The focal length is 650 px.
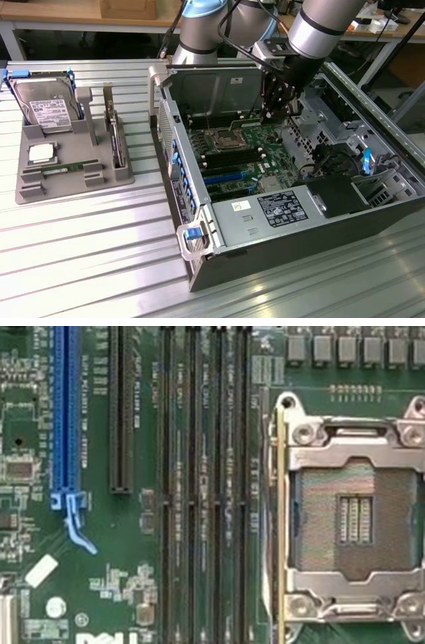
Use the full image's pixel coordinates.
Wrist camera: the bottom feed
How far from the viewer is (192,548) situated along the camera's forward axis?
10.26 inches

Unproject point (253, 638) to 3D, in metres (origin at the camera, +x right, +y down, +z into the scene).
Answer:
(0.017, 0.063, 0.264)

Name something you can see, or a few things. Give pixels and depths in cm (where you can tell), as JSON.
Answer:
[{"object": "ram", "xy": [281, 554]}, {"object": "empty processor socket", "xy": [358, 523], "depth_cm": 26.6}, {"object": "motherboard", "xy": [105, 569], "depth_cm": 26.2}]

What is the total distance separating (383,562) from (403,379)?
0.253ft

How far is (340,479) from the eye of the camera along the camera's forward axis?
0.263m

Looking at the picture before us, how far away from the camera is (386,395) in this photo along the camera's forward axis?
26.7 cm

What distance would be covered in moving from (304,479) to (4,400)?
4.85 inches

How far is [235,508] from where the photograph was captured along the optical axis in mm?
261

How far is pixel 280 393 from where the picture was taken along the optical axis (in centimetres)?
26.4

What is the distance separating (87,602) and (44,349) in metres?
0.102

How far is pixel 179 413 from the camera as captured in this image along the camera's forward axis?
0.855 feet

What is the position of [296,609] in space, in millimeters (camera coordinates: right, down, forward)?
(34, 50, 261)

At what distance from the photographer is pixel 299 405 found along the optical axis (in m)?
0.263

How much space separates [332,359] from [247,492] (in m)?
0.065

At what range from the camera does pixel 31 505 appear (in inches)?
10.21
